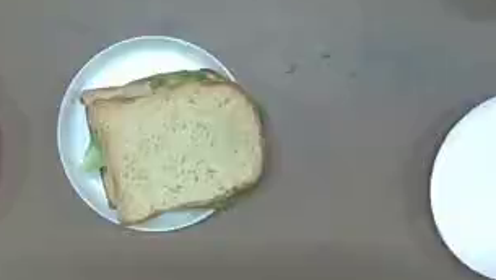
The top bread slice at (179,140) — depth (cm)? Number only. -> 55.5
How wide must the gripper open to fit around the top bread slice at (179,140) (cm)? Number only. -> 14.1
